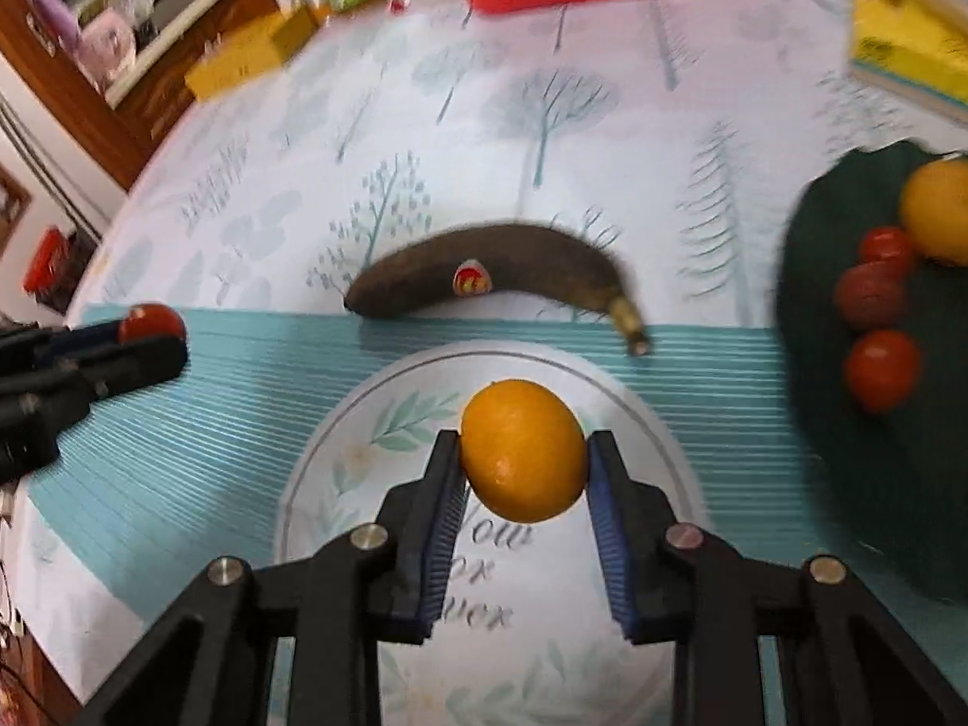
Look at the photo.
Prompt: What does the orange at (524, 457) measure across? In inches, please.
Response: About 1.1in.

Prompt: What's the depth of the orange at (524, 457) in this frame? In inches, please.
Response: About 3.9in.

